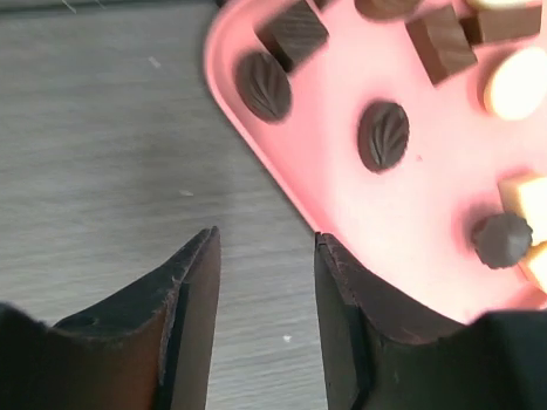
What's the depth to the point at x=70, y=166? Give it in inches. about 8.5 in
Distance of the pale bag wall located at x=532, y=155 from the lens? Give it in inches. not found
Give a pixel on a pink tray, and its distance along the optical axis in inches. x=425, y=199, 9.5 in
